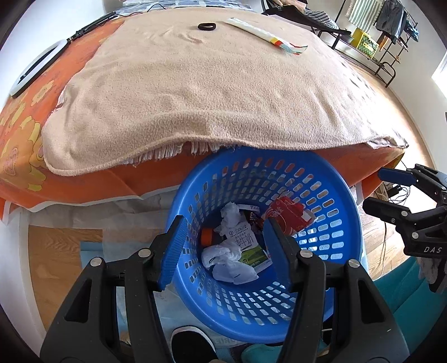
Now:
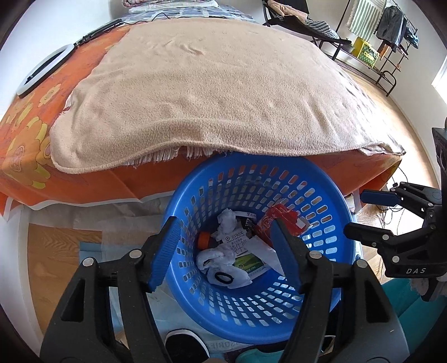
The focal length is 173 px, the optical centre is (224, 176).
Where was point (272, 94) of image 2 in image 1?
[279, 84]
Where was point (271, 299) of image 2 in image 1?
[277, 294]
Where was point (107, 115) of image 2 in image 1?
[102, 110]
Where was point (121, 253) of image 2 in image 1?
[122, 251]
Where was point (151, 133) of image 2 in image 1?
[151, 128]
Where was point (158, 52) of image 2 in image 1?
[156, 42]
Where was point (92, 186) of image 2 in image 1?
[89, 185]
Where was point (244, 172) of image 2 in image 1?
[248, 166]
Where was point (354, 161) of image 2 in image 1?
[359, 154]
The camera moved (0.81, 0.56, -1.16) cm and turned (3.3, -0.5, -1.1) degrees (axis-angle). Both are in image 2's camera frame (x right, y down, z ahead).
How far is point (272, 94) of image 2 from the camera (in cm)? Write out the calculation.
Match in image 1: (279, 84)
Lens distortion: too large to triangulate
Estimated depth ≈ 19.7 cm
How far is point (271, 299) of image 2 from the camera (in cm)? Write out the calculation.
Match in image 1: (277, 294)
Lens distortion: too large to triangulate
Estimated depth ≈ 23.5 cm
